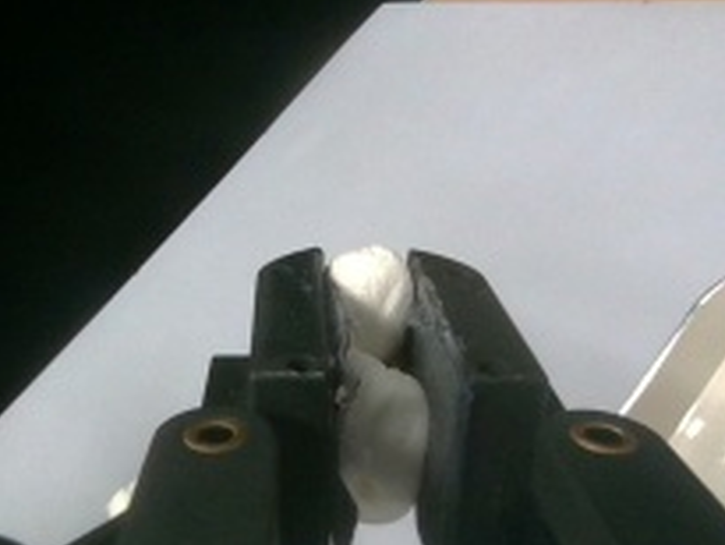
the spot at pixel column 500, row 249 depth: 326 mm
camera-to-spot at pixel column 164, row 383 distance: 383 mm
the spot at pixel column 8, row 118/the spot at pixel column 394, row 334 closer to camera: the spot at pixel column 394, row 334
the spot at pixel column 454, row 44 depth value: 449 mm
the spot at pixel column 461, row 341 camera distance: 87 mm
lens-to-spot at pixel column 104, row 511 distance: 344 mm
